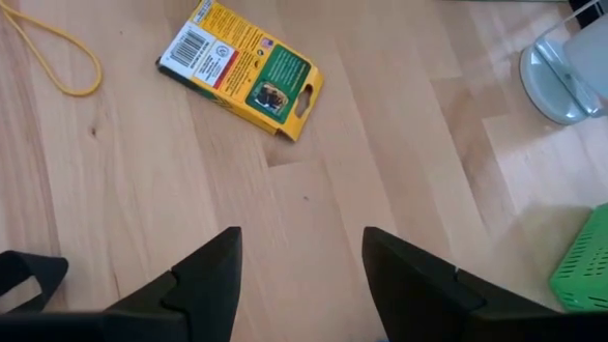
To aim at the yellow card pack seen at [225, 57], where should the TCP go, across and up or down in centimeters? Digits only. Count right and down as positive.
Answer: [-4.8, -5.7]
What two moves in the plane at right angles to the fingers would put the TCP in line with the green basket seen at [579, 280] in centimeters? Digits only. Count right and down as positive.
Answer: [24.7, 11.9]
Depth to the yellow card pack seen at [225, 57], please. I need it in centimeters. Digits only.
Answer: 25.0
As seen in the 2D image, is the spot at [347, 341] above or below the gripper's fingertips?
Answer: below
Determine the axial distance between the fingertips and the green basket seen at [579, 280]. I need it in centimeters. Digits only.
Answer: 14.2
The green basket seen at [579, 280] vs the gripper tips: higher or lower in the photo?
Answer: lower
